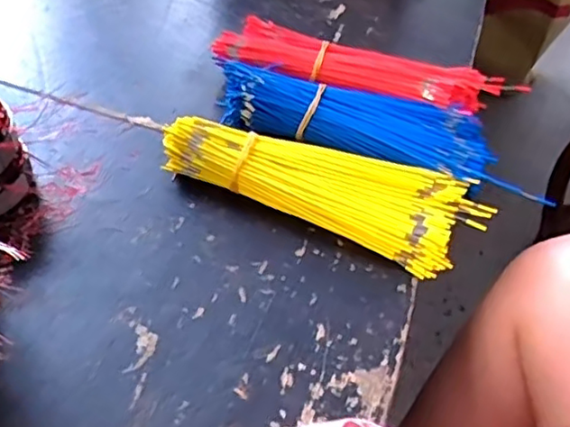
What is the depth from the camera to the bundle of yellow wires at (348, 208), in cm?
51.1
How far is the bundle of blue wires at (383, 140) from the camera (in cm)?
56.2
